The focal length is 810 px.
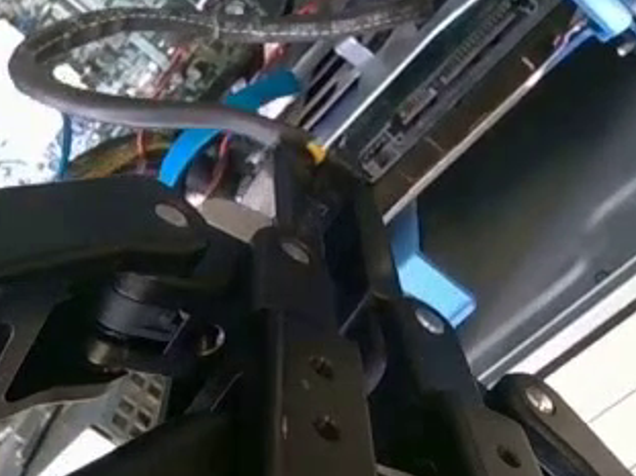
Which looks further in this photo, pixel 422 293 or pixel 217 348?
pixel 422 293

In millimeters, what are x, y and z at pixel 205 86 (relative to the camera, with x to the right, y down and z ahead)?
(-45, -60, 320)

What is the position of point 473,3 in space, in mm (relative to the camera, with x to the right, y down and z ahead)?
(33, -51, 175)

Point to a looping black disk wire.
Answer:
(150,29)

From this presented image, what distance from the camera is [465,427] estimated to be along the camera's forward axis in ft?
0.314

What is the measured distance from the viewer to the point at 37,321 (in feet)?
0.319

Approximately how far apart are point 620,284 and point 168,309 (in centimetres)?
11.8

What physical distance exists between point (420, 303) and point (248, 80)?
20.2cm

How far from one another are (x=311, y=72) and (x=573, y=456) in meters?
0.162

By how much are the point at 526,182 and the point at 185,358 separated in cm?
17.3

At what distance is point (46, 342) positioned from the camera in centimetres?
10.4

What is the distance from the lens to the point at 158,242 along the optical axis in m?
0.105

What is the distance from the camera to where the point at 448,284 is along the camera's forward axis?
0.201 m

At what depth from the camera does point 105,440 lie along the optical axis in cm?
22.5

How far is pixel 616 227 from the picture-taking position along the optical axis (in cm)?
20.7

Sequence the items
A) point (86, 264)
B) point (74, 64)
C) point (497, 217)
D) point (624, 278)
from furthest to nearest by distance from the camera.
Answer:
point (74, 64)
point (497, 217)
point (624, 278)
point (86, 264)

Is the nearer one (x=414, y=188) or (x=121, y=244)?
(x=121, y=244)

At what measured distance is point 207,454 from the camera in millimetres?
83
